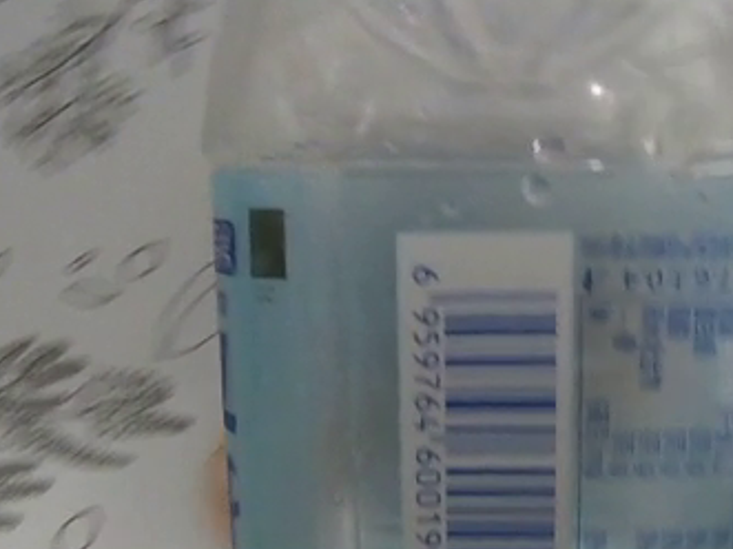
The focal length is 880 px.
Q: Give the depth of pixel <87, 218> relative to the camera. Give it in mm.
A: Relative to the camera, pixel <87, 218> sits at a depth of 130 mm.
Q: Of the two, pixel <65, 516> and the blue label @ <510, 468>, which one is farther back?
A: For pixel <65, 516> versus the blue label @ <510, 468>, the deeper object is pixel <65, 516>.
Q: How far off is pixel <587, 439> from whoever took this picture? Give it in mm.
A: The camera sees pixel <587, 439> at a depth of 74 mm.
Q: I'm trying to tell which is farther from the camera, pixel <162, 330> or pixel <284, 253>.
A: Comparing pixel <284, 253> and pixel <162, 330>, the more distant object is pixel <162, 330>.
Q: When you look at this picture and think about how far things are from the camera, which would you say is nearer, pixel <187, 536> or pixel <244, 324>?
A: Looking at pixel <187, 536> and pixel <244, 324>, what sits nearer the lens is pixel <244, 324>.
